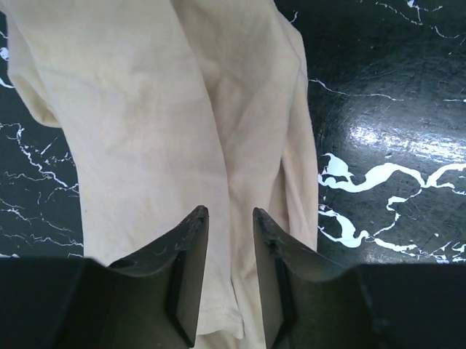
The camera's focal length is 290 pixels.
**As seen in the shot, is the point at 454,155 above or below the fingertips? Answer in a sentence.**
In the shot, the point at 454,155 is above the fingertips.

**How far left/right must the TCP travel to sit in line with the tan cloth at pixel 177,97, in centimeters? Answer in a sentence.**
Lining my fingers up with the tan cloth at pixel 177,97 takes a sideways move of 3.4 centimeters left.

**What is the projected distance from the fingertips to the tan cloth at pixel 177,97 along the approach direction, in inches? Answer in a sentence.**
The along-axis distance from the fingertips to the tan cloth at pixel 177,97 works out to 2.8 inches.

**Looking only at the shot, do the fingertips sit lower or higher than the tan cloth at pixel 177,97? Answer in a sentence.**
The fingertips are lower in the shot.

